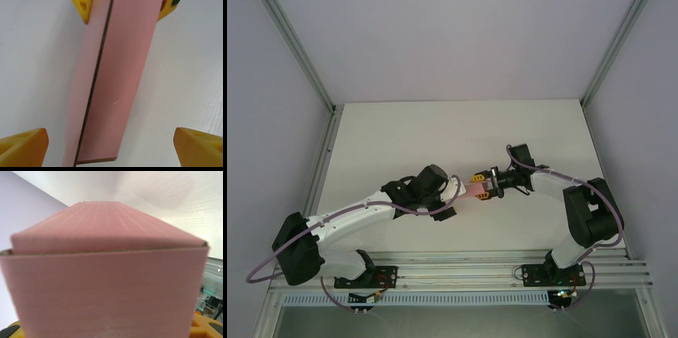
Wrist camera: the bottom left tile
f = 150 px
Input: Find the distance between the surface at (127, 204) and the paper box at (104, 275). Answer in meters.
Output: roughly 0.200 m
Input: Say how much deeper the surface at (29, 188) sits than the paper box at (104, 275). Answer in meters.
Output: roughly 0.580 m
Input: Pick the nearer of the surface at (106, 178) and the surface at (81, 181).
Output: the surface at (106, 178)
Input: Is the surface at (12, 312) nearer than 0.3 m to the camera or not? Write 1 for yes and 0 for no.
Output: 0
